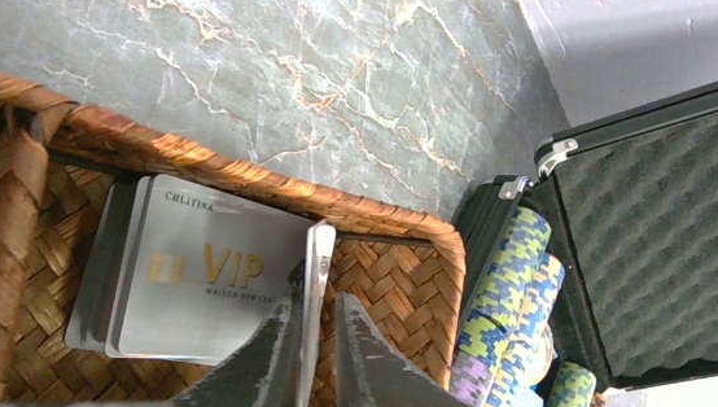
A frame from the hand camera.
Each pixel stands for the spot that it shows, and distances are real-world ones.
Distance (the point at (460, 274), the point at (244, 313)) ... 7.7 cm
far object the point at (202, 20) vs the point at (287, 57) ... The point at (287, 57)
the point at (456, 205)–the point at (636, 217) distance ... 13.9 cm
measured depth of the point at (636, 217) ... 40.3 cm
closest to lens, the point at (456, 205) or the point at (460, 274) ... The point at (460, 274)
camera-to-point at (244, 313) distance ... 18.7 cm
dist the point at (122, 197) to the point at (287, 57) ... 10.2 cm
